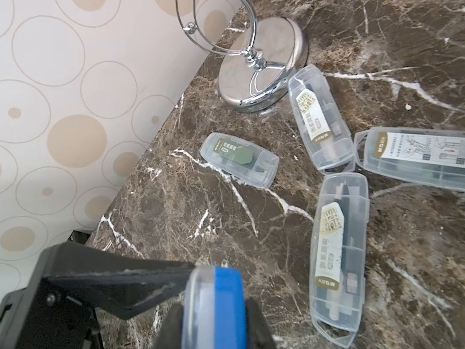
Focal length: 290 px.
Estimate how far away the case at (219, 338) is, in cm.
7.1
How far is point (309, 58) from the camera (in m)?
0.384
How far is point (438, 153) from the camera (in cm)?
23.5
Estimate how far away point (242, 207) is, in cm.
36.5
